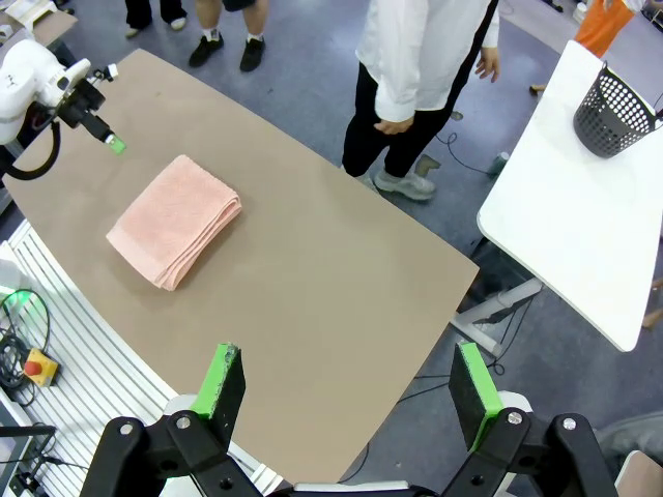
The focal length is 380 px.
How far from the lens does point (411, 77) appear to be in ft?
2.558

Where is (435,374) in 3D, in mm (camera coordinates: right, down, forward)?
(462, 535, 1597)

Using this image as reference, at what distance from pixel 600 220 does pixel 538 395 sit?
1.078 meters

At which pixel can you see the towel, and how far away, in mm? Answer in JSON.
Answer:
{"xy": [174, 220], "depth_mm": 714}

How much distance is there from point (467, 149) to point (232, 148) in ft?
5.162

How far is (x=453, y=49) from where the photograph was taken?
814 millimetres

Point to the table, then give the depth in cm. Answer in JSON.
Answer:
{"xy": [332, 300], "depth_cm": 74.8}

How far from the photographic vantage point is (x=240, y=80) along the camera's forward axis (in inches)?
80.27

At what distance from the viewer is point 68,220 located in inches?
29.91

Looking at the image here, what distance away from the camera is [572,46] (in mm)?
1180

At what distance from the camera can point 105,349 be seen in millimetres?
797

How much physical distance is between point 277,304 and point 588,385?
1.828 metres

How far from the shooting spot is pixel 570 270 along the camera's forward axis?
2.713 ft

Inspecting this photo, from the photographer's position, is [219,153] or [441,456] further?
[441,456]

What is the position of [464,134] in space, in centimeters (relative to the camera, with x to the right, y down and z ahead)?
(77.2, -71.6, 203.7)

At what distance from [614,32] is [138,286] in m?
2.730

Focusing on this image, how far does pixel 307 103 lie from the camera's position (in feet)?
6.584

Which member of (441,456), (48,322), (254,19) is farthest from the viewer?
(254,19)

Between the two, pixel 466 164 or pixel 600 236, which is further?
pixel 466 164
